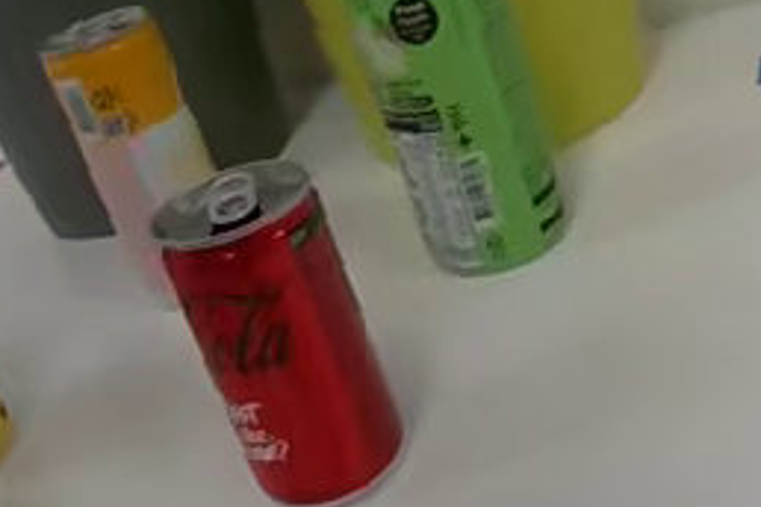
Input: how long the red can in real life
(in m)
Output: 0.113m
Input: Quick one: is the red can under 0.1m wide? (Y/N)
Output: Y
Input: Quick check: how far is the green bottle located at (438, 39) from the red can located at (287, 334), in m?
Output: 0.145m
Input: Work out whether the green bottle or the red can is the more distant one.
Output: The green bottle
